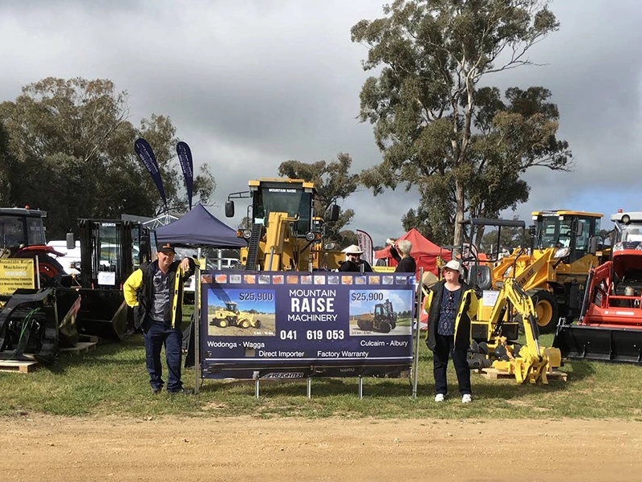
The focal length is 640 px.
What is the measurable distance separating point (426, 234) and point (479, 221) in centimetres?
2042

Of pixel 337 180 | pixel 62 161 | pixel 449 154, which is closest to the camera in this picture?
pixel 449 154

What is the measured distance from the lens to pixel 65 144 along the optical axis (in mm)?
46566

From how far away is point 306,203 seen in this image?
50.2 ft

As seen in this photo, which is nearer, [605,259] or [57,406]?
[57,406]

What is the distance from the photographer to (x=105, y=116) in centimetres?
4739

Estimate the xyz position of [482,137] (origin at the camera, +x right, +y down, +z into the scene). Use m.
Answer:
(8.01, -5.11, 31.81)

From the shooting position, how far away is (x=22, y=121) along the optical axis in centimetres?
4481

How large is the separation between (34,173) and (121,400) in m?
36.9

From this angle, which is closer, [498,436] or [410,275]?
[498,436]

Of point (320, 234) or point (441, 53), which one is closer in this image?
point (320, 234)

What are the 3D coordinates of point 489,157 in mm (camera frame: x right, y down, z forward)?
(8131, -4057, 31080)

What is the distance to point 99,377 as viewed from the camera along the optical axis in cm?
843

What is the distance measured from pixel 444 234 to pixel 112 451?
2910cm

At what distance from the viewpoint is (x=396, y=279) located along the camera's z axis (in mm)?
7679

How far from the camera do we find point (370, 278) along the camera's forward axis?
7.62 meters

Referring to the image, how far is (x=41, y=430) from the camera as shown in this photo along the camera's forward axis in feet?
19.4

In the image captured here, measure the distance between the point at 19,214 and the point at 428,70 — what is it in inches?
836

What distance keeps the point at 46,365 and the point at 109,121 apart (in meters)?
41.8

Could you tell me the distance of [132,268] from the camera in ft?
46.3

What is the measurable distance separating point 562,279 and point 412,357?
10.2 meters

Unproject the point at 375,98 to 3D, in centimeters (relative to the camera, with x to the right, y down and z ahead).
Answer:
(287, -744, 3348)

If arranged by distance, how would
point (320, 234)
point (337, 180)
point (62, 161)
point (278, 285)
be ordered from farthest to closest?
point (337, 180), point (62, 161), point (320, 234), point (278, 285)
